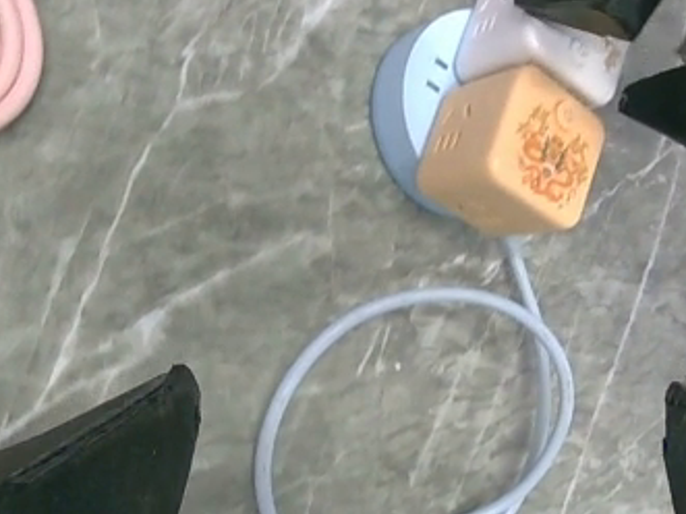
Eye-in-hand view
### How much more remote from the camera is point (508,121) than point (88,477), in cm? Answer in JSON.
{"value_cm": 22}

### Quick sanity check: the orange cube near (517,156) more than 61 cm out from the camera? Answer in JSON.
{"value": false}

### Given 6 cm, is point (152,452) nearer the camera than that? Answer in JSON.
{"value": false}

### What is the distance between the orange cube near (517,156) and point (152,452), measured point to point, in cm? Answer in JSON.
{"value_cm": 23}

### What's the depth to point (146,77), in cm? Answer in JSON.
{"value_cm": 35}

